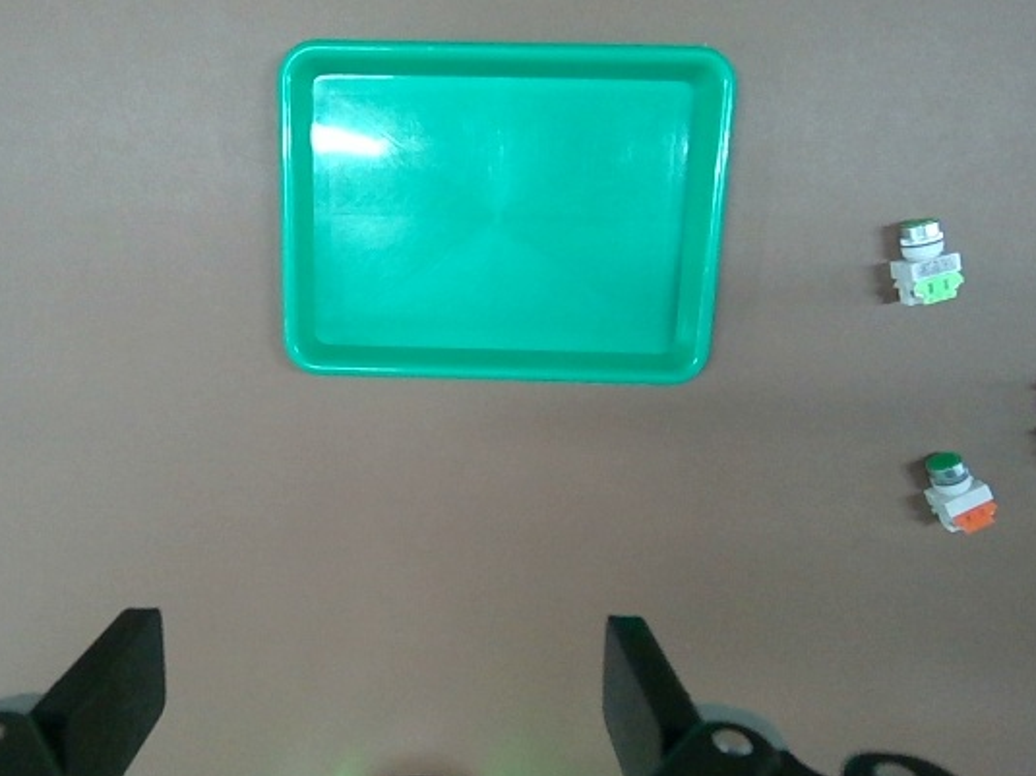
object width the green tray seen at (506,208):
334 mm
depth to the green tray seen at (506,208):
594 mm
